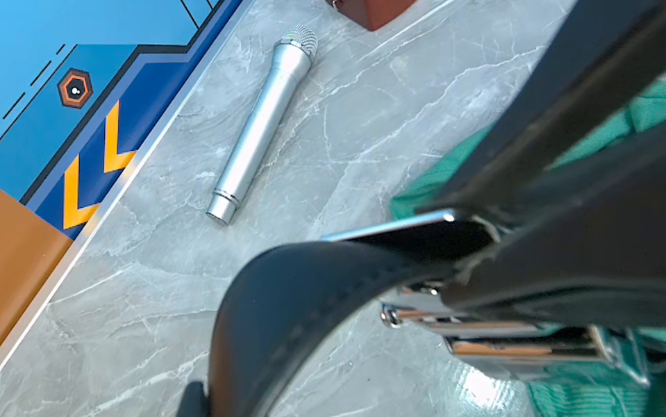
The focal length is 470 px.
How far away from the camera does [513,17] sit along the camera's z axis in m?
0.51

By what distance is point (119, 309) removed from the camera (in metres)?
0.47

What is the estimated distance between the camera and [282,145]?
0.51m

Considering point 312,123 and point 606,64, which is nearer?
point 606,64

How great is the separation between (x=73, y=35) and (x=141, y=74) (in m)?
0.11

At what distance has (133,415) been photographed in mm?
418

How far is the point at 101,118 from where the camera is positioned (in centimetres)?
53.1

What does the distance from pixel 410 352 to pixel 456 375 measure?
34 mm

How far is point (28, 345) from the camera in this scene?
1.558ft

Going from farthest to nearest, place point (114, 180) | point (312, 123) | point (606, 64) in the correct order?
point (114, 180) → point (312, 123) → point (606, 64)

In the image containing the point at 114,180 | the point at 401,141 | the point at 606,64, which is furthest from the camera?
the point at 114,180

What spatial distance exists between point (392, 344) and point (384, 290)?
1.055ft

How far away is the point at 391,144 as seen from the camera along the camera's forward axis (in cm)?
48.0

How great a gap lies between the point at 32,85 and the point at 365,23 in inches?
15.27

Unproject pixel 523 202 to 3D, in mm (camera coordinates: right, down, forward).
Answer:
(36, -2, 106)

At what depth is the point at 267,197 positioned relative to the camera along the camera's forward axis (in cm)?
48.8

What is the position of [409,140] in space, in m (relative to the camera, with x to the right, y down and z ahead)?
(0.069, -0.065, 0.478)

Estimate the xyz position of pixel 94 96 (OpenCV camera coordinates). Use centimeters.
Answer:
(-29.0, -12.5, 51.2)

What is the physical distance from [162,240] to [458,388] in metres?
0.30

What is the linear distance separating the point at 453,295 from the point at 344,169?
382mm

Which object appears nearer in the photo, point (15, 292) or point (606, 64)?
point (606, 64)

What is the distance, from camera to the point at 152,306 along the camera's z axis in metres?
0.46

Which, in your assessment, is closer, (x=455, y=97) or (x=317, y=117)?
(x=455, y=97)
